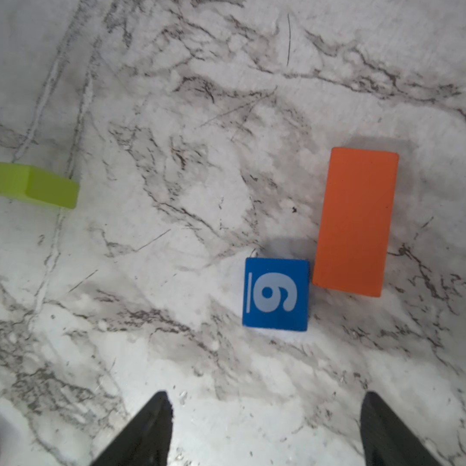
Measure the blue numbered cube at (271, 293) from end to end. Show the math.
True size ≈ 2.9 cm
Edge pixels: (244, 292), (308, 295)
Apparent size = sqrt((308 - 244)^2 + (295 - 292)^2) = 64 px
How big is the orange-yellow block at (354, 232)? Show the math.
True size ≈ 5.9 cm
Edge pixels: (346, 291), (367, 150)
Apparent size = sqrt((367 - 346)^2 + (291 - 150)^2) = 143 px
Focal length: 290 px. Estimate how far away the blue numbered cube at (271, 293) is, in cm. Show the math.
Distance = focal length * true size / apparent size = 290 * 2.9 / 64 = 13.1 cm
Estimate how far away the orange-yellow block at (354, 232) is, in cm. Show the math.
Distance = focal length * true size / apparent size = 290 * 5.9 / 143 = 12.0 cm
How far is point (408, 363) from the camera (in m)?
0.132
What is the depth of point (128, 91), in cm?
17.1
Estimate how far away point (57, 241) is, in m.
0.171
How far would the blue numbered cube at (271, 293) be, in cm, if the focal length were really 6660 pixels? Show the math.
Distance = focal length * true size / apparent size = 6660 * 2.9 / 64 = 301.8 cm
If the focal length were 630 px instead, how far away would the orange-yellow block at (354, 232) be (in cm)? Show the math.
Distance = focal length * true size / apparent size = 630 * 5.9 / 143 = 26.0 cm
